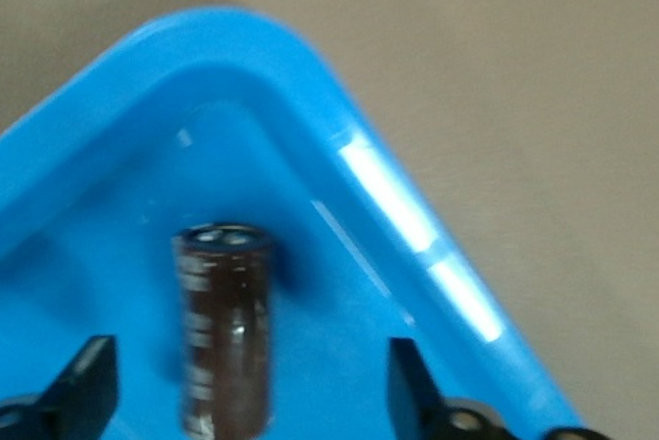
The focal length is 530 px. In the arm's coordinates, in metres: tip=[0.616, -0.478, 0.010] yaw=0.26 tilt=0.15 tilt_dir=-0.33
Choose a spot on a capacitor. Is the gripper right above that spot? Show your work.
Capacitor: at (225, 333)
Where the gripper would land: (251, 372)
Gap right in the picture ≈ -0.007 m
Gap up in the picture ≈ 0.023 m
Picture right, in the arm's axes = (cos(yaw), sin(yaw)) = (cos(0.26), sin(0.26)) = (0.966, 0.257)
Picture up, in the arm's axes = (-sin(yaw), cos(yaw)) = (-0.257, 0.966)
Move = gap right × picture right + gap up × picture up = -0.007 × (0.966, 0.257) + 0.023 × (-0.257, 0.966) = (-0.013, 0.020) m
Target = tip + move = (0.616, -0.478) + (-0.013, 0.020) = (0.603, -0.458) m
Length of the move = √((-0.013)² + 0.020²) = 0.024 m
Lined up (within 0.02 m)? 0.024 ≥ 0.02, so no
